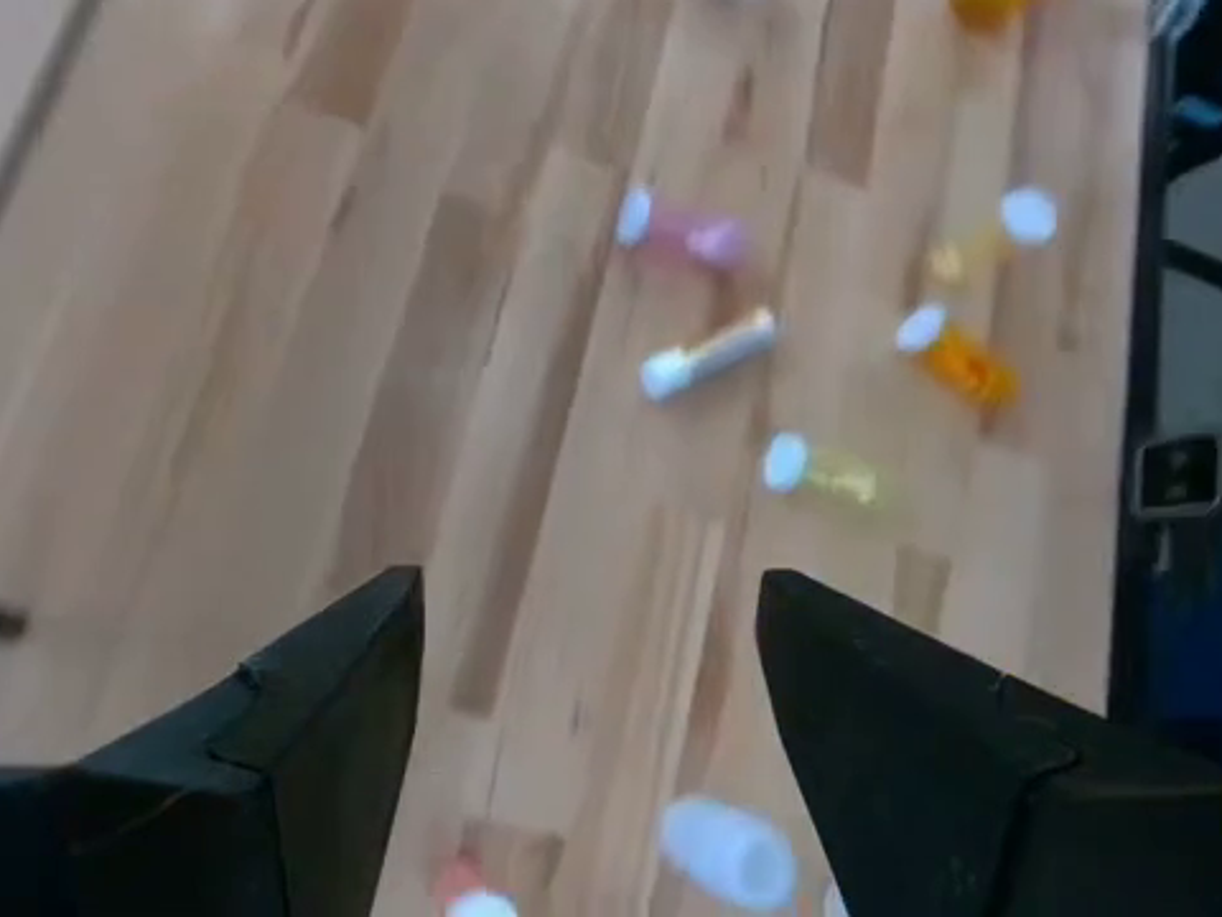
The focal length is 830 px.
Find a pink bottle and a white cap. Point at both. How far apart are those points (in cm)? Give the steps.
Pink bottle: pixel (698, 238), depth ≈ 41.8 cm
White cap: pixel (1027, 202), depth ≈ 40.2 cm
Gap in the image plane ≈ 16.0 cm
Depth gap = 41.8 - 40.2 = 1.6 cm
Straight-line distance = sqrt(gap in the image plane^2 + depth gap^2) = sqrt(16.0^2 + 1.6^2) = 16.1 cm
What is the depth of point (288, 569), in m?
0.346
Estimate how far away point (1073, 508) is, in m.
0.447
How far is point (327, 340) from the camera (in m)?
0.369
